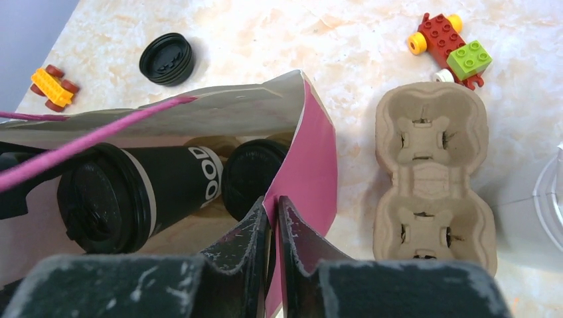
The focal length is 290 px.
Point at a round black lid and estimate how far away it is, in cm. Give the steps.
Position in the image: (166, 62)
Endpoints: (149, 80), (187, 41)
Size in pixels = sqrt((187 - 149)^2 + (80 - 41)^2) = 54 px
True size ≈ 9.1 cm
Distance from the camera = focal length * true size / size in pixels = 290 * 9.1 / 54 = 48.9 cm
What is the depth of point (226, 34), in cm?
49.4
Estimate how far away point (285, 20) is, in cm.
46.8
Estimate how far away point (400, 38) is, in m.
0.41
